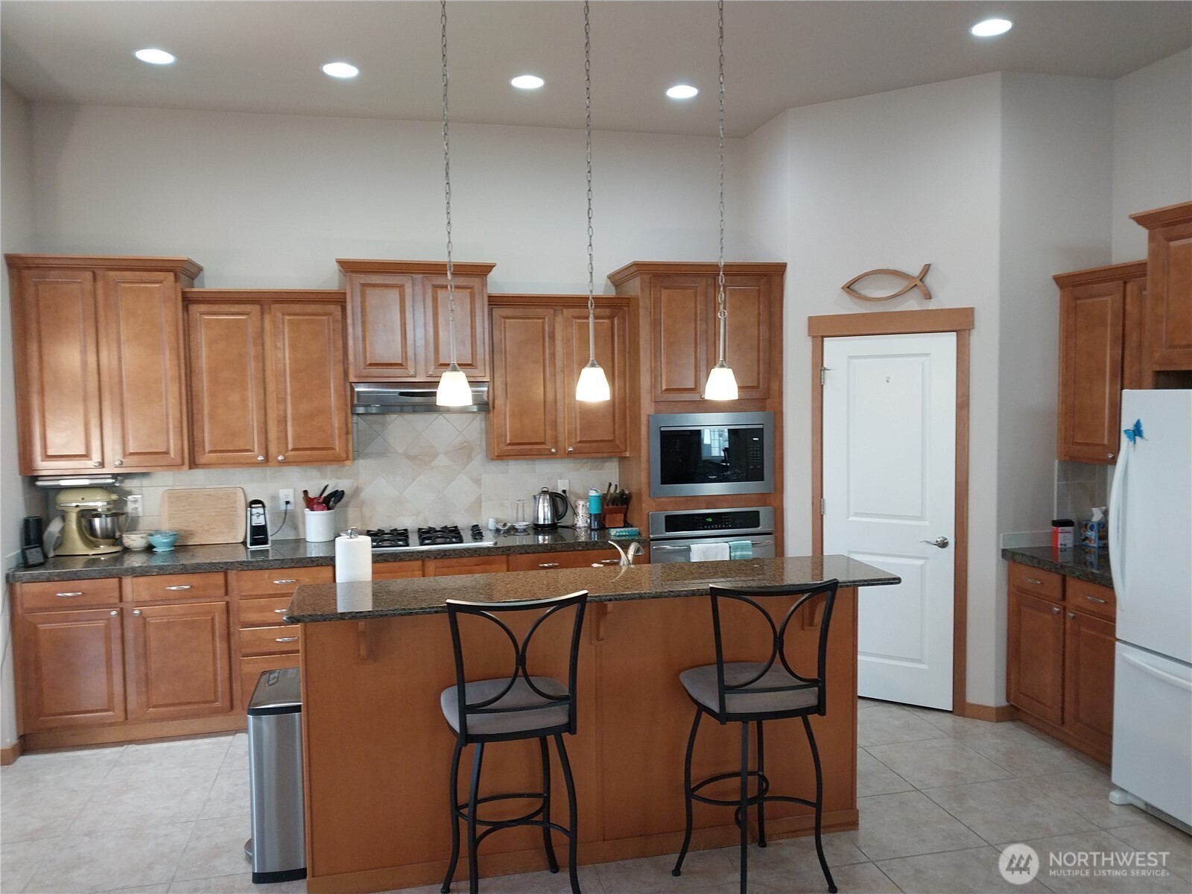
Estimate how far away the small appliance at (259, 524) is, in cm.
497.3
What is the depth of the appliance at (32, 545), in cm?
450.5
